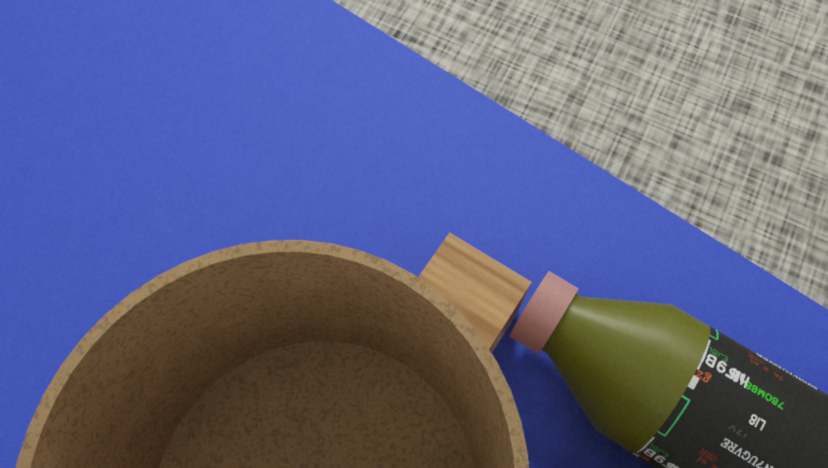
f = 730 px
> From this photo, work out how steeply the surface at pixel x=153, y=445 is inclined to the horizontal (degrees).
89
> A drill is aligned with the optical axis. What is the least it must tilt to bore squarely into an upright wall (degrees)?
66
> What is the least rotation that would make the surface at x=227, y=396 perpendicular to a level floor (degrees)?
90
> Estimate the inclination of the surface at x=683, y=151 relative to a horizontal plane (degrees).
0
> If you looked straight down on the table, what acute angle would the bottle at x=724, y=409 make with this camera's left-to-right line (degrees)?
33
